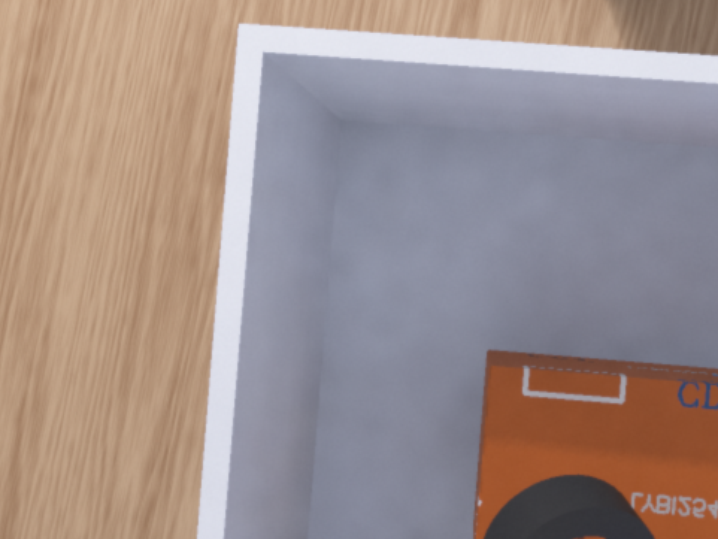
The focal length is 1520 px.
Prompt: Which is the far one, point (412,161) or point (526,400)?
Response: Point (412,161).

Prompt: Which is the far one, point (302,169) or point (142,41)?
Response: Point (142,41).

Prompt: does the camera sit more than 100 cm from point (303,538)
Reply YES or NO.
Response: NO.

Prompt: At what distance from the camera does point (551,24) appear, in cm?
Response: 64.6 cm.

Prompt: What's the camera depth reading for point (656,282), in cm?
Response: 64.0 cm.

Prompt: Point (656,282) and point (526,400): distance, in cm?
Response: 12.9 cm.

